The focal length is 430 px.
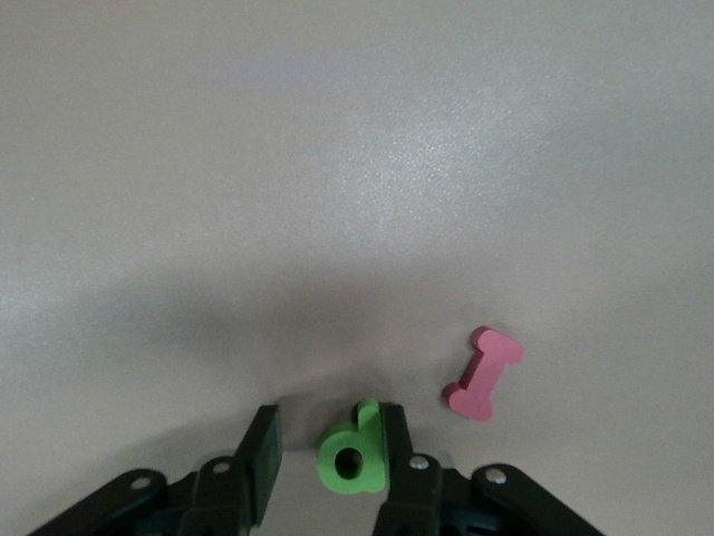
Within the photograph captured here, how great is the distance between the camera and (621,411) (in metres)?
0.158

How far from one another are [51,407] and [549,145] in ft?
0.663

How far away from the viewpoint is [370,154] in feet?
0.491

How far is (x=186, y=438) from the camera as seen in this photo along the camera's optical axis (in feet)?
0.519

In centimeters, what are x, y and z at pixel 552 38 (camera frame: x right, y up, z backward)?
(6.6, 7.9, -14.6)

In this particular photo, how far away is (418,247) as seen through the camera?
0.501 feet

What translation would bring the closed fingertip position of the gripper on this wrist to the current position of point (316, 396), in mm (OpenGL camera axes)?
(-5, 13, 7)

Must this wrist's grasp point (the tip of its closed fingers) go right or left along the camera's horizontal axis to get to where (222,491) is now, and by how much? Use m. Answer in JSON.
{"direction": "left", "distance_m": 0.022}

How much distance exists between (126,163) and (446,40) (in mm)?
118

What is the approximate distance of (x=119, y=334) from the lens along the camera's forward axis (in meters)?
0.155

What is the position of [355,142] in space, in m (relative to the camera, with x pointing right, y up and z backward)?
(-0.001, 0.044, -0.149)

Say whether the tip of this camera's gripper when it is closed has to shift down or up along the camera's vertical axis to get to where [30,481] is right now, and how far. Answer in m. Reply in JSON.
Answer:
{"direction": "down", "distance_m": 0.019}

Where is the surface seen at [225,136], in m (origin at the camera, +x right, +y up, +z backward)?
(-0.046, 0.046, -0.149)

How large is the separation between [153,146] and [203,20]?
0.151 feet

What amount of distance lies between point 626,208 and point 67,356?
208mm

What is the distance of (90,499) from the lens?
0.101m

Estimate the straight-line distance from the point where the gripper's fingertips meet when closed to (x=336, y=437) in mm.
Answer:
13

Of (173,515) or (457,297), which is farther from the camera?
(457,297)

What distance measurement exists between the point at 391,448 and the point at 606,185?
115 mm

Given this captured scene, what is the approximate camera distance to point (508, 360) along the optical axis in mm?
149

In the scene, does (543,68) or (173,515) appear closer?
(173,515)

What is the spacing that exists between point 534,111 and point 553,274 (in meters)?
0.057

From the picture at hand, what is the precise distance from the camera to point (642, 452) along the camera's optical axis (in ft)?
0.523

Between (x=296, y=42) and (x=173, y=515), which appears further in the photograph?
(x=296, y=42)

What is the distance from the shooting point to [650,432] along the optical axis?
6.25 inches
